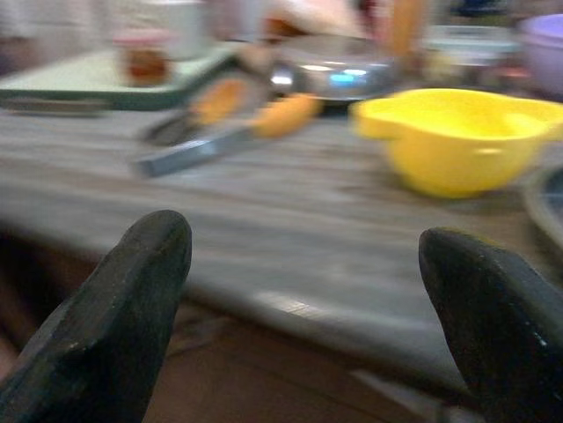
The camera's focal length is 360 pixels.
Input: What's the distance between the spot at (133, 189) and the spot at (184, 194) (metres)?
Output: Approx. 0.046 metres
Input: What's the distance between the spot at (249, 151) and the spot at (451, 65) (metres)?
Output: Approx. 0.302 metres
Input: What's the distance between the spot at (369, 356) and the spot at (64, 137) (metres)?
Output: Approx. 0.377 metres
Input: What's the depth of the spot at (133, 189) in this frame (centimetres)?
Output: Approx. 28.9 centimetres
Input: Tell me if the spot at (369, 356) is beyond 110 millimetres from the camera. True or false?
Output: True
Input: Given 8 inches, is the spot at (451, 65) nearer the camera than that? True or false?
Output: False
